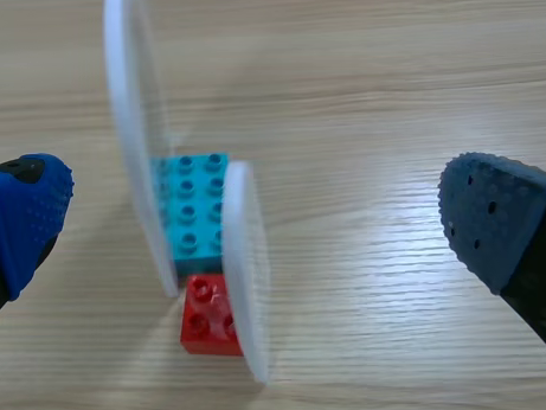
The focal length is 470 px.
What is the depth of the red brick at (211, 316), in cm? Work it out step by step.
Actual size ~ 3.5 cm
Edges: (211, 275), (211, 353)
Size in pixels = 353 - 275 = 78 px
Distance from the camera = focal length * actual size / size in pixels = 470 * 3.5 / 78 = 21.1 cm
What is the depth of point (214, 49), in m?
0.354
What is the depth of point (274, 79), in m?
0.328
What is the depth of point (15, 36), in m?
0.391
